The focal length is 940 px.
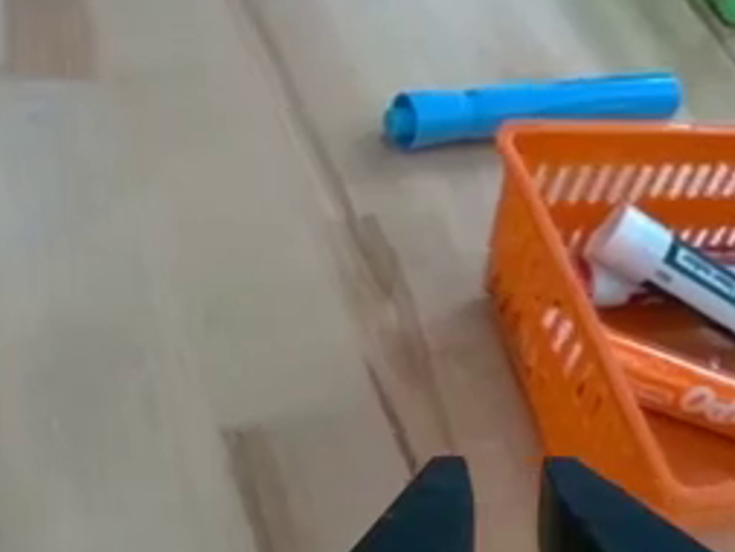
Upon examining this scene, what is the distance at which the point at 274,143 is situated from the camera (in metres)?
0.307

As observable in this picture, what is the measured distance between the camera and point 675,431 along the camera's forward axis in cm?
26.7

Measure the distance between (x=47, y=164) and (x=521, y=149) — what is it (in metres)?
0.134

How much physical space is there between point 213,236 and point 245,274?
0.051 ft

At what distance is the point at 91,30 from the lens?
31.9 centimetres

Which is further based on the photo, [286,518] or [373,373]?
[373,373]

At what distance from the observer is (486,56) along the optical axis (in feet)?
1.201

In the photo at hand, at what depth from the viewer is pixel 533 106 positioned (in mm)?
329

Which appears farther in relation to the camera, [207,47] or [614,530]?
[207,47]

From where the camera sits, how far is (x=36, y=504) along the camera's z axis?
215mm

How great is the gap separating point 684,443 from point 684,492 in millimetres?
79

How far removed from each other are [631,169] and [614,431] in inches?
3.70

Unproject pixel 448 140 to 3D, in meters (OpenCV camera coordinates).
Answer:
(0.028, -0.045, 0.320)

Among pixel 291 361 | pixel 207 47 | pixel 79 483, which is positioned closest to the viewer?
pixel 79 483

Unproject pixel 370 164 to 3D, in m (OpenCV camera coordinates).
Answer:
(0.002, -0.036, 0.313)

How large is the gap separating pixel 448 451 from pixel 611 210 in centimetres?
8.8

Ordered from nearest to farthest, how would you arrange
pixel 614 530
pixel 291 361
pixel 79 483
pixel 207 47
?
1. pixel 614 530
2. pixel 79 483
3. pixel 291 361
4. pixel 207 47

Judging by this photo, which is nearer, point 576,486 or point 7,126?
point 576,486

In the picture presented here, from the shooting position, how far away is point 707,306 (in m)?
0.268

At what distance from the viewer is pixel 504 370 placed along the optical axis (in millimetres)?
272

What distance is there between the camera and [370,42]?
35.3 centimetres

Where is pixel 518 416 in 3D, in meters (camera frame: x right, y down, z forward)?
(0.043, 0.040, 0.263)

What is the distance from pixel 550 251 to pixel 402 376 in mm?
59
